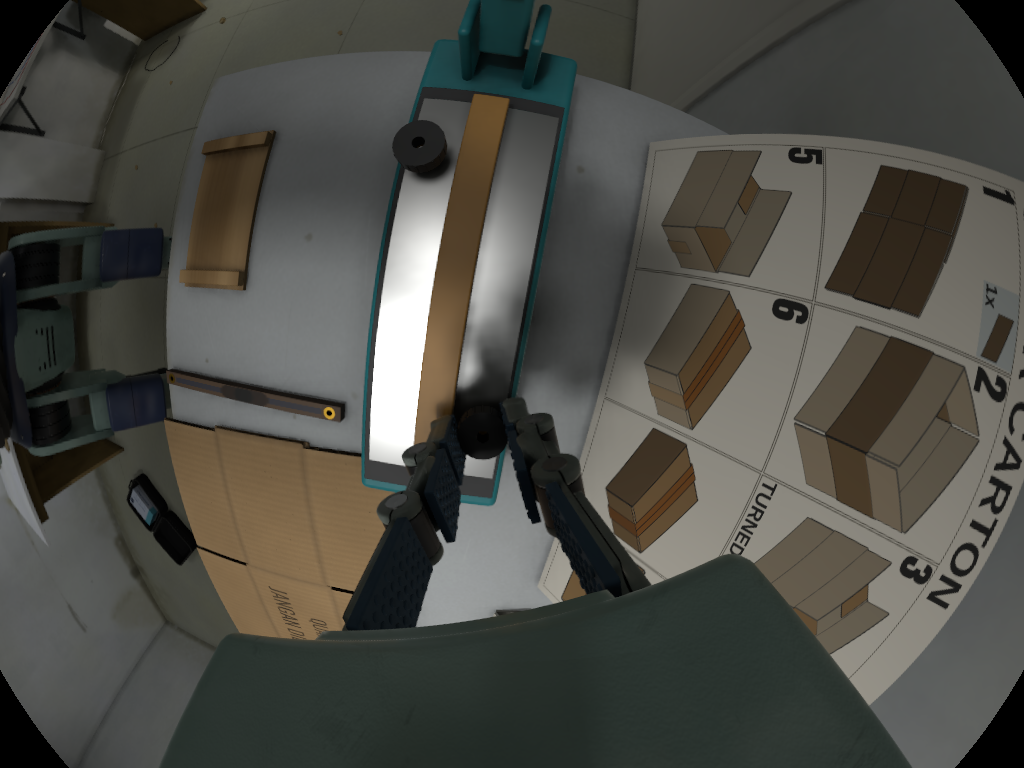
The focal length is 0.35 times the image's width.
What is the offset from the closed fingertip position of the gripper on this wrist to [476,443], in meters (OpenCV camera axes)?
(-0.004, 0.001, 0.010)

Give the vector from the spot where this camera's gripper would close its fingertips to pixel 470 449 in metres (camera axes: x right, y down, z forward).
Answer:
(-0.007, 0.004, 0.010)

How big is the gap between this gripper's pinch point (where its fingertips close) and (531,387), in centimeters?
11.0

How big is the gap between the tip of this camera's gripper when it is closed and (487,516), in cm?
15.9

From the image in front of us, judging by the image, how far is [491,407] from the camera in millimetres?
182

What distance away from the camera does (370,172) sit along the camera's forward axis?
0.22 m

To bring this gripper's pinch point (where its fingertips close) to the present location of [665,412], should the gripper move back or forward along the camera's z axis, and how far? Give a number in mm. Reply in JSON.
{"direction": "forward", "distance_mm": 54}

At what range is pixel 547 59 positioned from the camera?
15.0 centimetres

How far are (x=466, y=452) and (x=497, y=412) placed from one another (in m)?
0.03

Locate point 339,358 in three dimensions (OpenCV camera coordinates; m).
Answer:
(-0.134, -0.020, 0.253)

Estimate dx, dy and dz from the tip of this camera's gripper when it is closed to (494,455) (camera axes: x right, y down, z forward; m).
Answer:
(0.005, 0.008, 0.012)

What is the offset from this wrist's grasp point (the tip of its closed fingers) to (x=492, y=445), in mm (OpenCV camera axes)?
(4, 2, 11)

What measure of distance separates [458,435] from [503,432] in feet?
0.07

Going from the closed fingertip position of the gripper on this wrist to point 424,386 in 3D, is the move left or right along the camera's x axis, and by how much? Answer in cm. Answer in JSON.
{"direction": "left", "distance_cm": 3.2}

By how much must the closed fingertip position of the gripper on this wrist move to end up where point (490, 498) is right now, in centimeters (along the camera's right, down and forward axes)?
(0.0, 4.5, 5.4)

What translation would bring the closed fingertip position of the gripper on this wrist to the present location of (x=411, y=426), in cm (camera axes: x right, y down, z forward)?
(-4.5, -0.4, 3.3)

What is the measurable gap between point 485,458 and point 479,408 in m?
0.03

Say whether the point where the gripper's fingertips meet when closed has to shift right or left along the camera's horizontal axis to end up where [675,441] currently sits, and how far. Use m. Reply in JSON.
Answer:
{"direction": "right", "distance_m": 0.122}

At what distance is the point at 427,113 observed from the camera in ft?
0.50

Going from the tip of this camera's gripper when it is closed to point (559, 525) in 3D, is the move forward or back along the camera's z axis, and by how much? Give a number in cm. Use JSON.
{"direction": "back", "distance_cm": 7.5}
